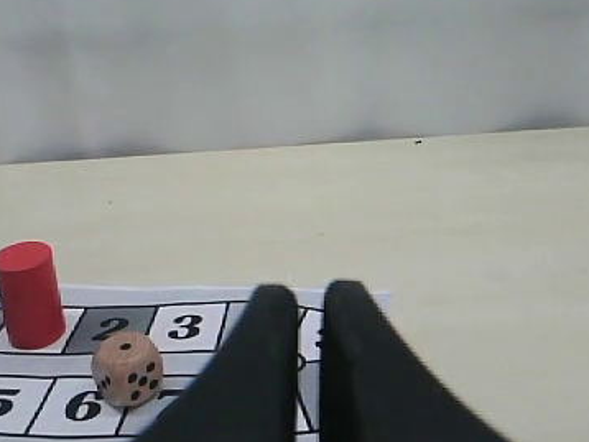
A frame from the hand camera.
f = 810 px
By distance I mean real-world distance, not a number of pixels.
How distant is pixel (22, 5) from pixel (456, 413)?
I'd say 66 centimeters.

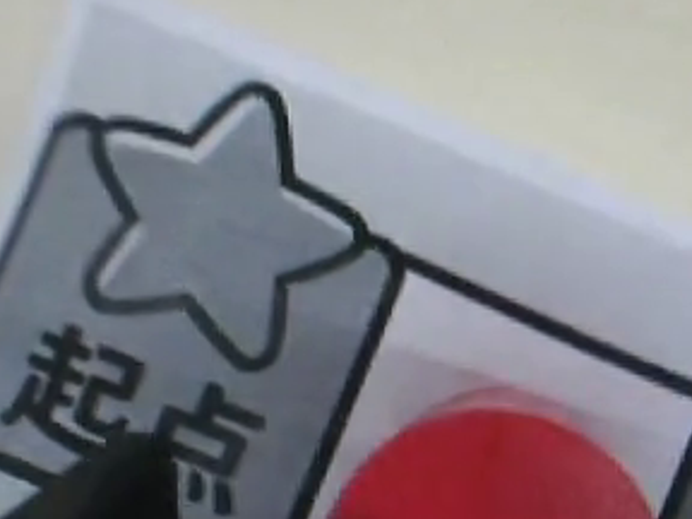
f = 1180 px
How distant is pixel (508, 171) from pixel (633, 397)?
I'd say 4 centimeters.

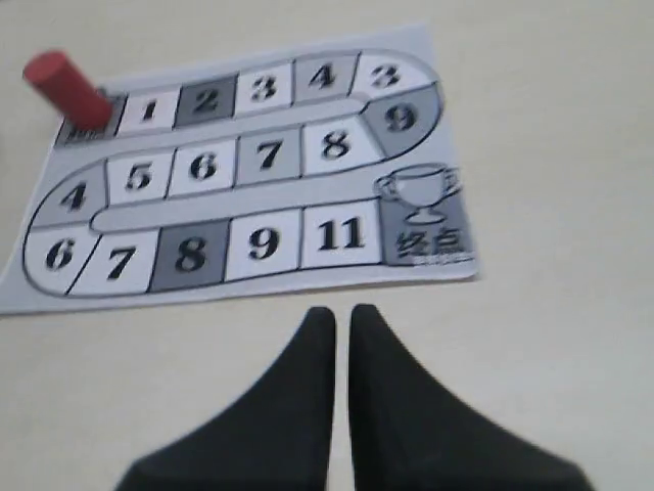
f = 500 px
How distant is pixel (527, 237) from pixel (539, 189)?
I'd say 3 centimeters.

